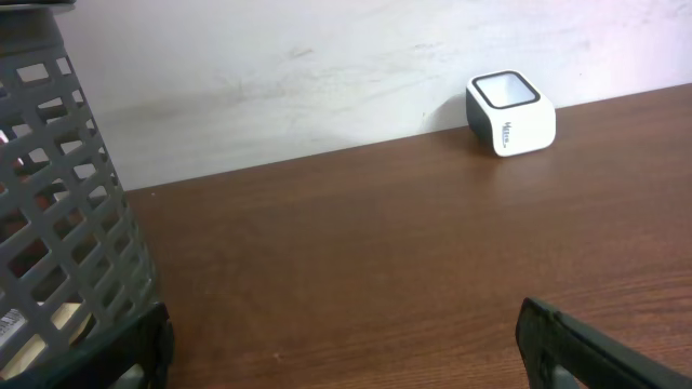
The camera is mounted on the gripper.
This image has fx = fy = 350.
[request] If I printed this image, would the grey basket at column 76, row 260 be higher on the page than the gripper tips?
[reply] Yes
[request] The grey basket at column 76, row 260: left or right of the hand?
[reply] Left
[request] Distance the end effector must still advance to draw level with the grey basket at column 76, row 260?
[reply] Around 15.9 centimeters
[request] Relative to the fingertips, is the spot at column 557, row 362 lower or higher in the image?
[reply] Lower
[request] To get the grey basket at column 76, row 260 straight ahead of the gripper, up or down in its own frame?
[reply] Down
